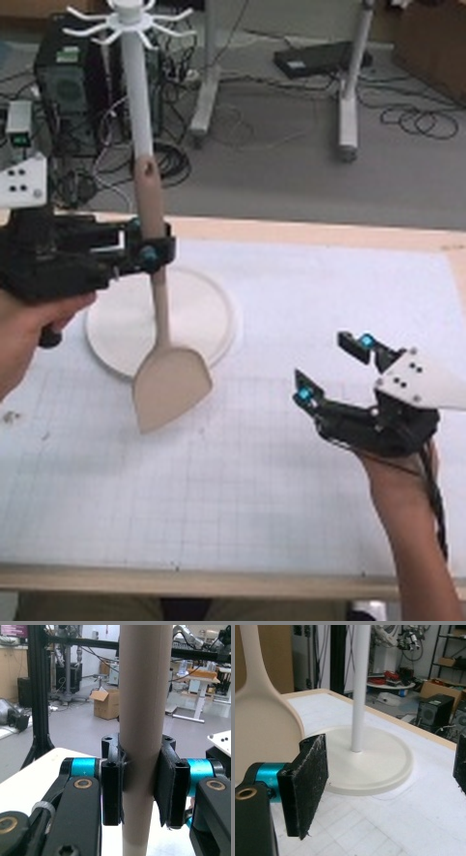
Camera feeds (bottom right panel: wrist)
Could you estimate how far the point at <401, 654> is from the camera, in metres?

3.18 m

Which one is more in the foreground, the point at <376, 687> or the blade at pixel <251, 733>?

the blade at pixel <251, 733>

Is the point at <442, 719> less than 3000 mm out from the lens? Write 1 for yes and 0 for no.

1

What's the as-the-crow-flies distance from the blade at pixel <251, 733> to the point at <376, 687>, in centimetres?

292 cm

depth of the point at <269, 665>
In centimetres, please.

178 cm

